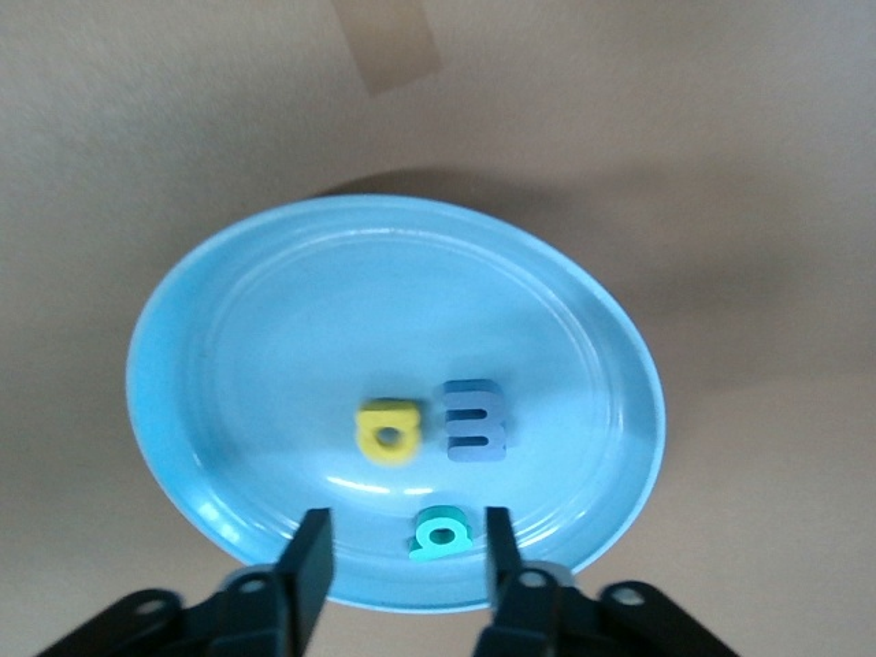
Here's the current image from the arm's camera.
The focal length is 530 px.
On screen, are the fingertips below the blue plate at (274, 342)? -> Yes.
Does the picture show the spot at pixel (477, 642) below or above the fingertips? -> In the picture, the spot at pixel (477, 642) is below the fingertips.
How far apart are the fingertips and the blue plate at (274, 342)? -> That's about 87 millimetres.
